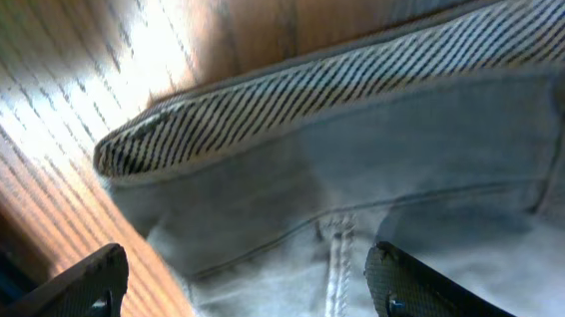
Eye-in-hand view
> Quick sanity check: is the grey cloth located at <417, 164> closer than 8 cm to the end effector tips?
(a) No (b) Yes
(b)
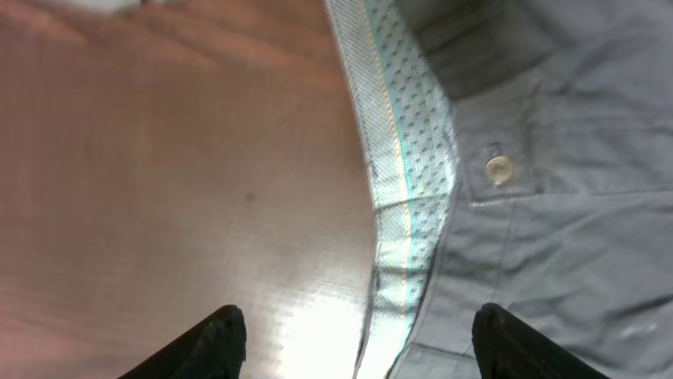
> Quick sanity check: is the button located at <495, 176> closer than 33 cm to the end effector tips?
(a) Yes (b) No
(a)
